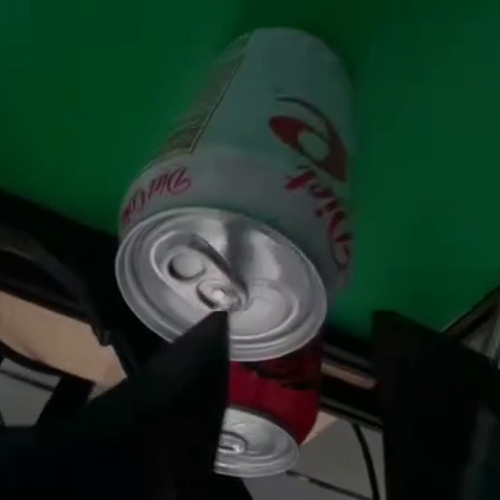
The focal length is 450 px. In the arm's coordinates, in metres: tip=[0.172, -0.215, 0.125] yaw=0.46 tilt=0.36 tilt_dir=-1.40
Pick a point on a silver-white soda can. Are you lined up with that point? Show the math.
Silver-white soda can: at (235, 224)
Where the gripper would land: (298, 319)
Offset right in the image ~ -0.016 m
Offset up in the image ~ 0.027 m
Image right, in the arm's axes = (cos(yaw), sin(yaw)) = (cos(0.46), sin(0.46)) = (0.896, 0.444)
Image up, in the arm's axes = (-sin(yaw), cos(yaw)) = (-0.444, 0.896)
Move = offset right * image right + offset up * image up = -0.016 * (0.896, 0.444) + 0.027 * (-0.444, 0.896) = (-0.026, 0.017) m
Target = tip + move = (0.172, -0.215) + (-0.026, 0.017) = (0.146, -0.198) m
Length of the move = sqrt((-0.026)**2 + 0.017**2) = 0.031 m
Lined up (within 0.02 m)? 0.031 >= 0.02, so no
